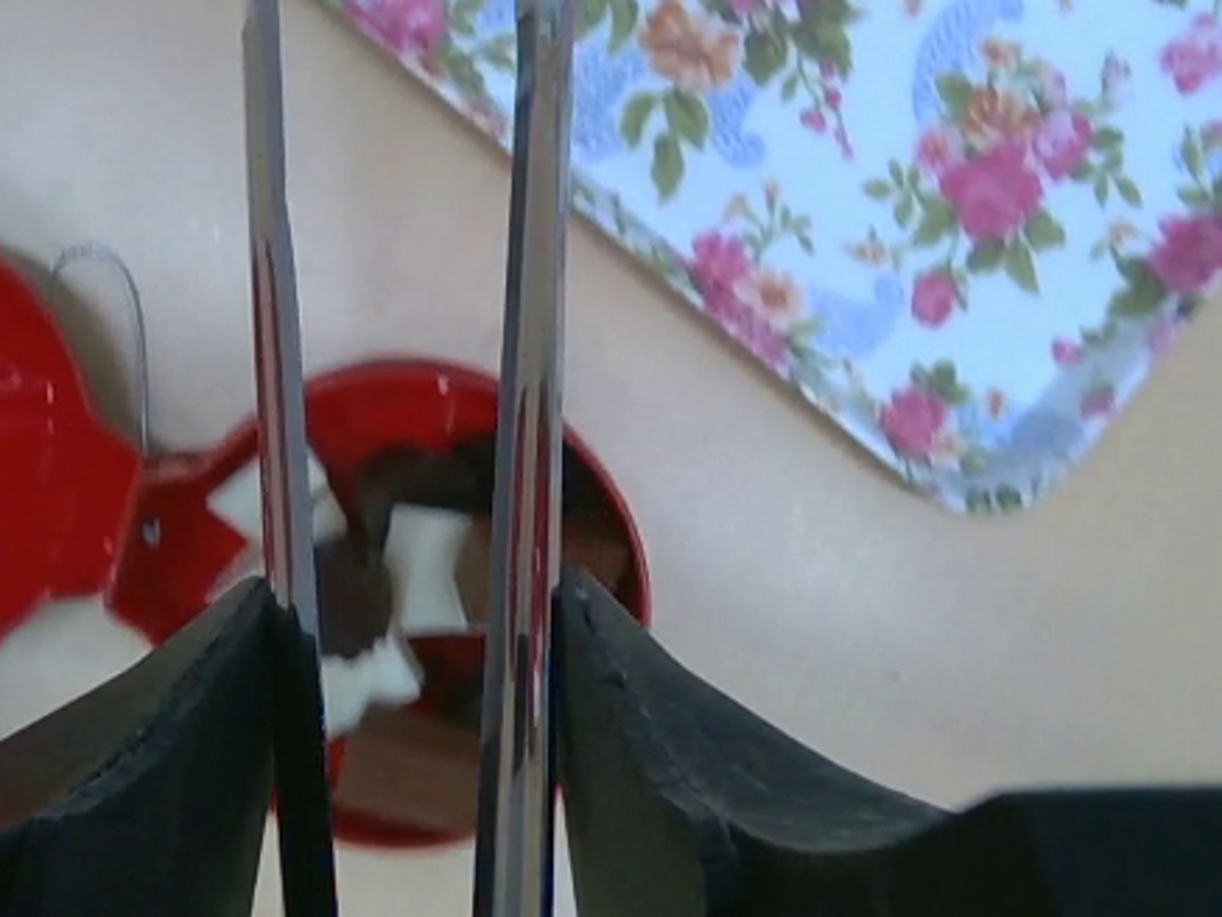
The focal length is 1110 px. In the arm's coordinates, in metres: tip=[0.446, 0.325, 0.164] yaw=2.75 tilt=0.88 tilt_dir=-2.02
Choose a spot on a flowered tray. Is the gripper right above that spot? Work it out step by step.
Flowered tray: pixel (957, 76)
Where the gripper would land: (402, 546)
Gap right in the picture ≈ 0.139 m
Gap up in the picture ≈ 0.112 m
Picture right, in the arm's axes = (cos(yaw), sin(yaw)) = (cos(2.75), sin(2.75)) = (-0.924, 0.382)
Picture up, in the arm's axes = (-sin(yaw), cos(yaw)) = (-0.382, -0.924)
Move = gap right × picture right + gap up × picture up = 0.139 × (-0.924, 0.382) + 0.112 × (-0.382, -0.924) = (-0.171, -0.050) m
Target = tip + move = (0.446, 0.325) + (-0.171, -0.050) = (0.275, 0.275) m
Length of the move = √((-0.171)² + (-0.050)²) = 0.178 m
Lined up (within 0.02 m)? 0.178 ≥ 0.02, so no
